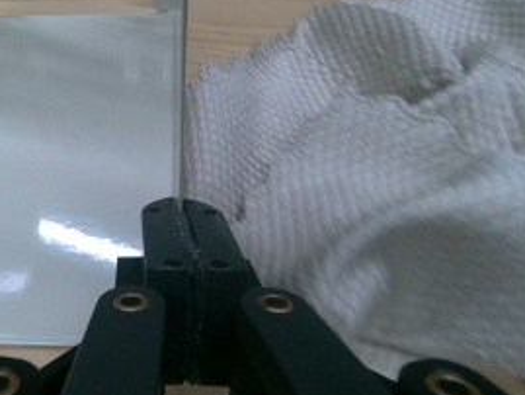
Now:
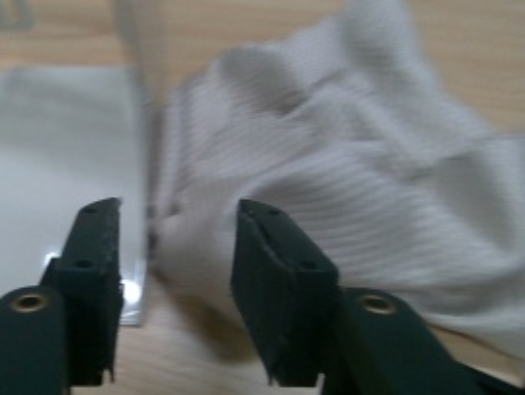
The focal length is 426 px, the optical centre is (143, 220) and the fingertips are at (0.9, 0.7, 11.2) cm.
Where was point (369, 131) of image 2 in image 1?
out of view
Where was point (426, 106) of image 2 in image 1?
out of view
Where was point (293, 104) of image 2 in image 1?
[431, 87]
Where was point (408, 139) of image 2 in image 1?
out of view
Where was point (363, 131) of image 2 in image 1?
out of view
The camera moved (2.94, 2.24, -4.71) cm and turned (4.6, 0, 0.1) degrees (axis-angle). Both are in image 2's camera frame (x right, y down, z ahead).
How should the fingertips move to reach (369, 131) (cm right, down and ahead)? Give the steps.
Same point in image 1: out of view, so can't triangulate
Depth by eye ≈ 17.0 cm
Right of the camera = (x − centre x) × depth ÷ focal length = (369 − 143) × 17.0 ÷ 426 = 9.0 cm
Down from the camera = (y − centre y) × depth ÷ focal length = (131 − 220) × 17.0 ÷ 426 = -3.6 cm
Offset = (right, down, depth) − fingertips = (9.0, -3.6, 17.0) − (0.9, 0.7, 11.2) = (8.1, -4.3, 5.8) cm
Would closing now pinch that exact spot? no
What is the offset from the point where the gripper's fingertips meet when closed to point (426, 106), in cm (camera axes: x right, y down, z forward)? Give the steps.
Same point in image 1: out of view, so can't triangulate
Depth by eye ≈ 17.5 cm
Right of the camera ≈ 11.8 cm
Down from the camera ≈ -4.7 cm
Offset = (right, down, depth) − fingertips = (11.8, -4.7, 17.5) − (0.9, 0.7, 11.2) = (10.9, -5.4, 6.3) cm
Would closing now pinch that exact spot? no
